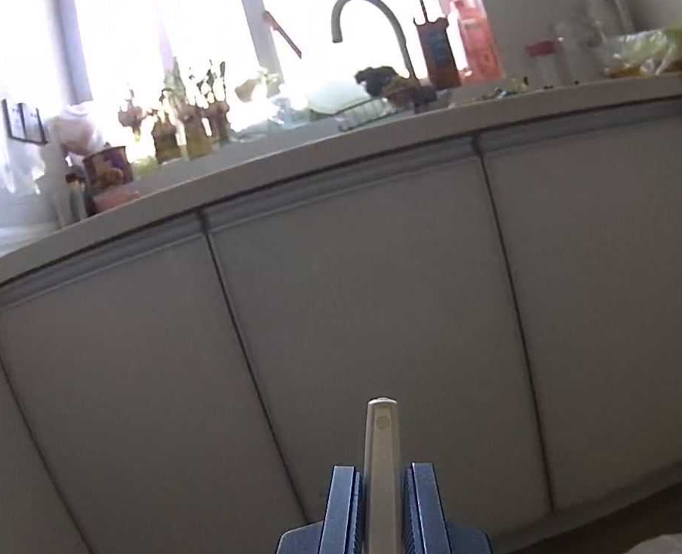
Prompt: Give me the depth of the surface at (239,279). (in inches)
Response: about 27.9 in

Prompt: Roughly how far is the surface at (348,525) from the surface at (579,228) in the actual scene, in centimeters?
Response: about 77.8 cm

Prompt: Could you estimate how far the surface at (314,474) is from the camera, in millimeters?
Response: about 757 mm

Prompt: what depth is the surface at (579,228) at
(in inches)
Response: about 30.0 in

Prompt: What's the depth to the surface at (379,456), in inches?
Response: about 4.3 in

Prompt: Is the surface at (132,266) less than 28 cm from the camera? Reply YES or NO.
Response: NO

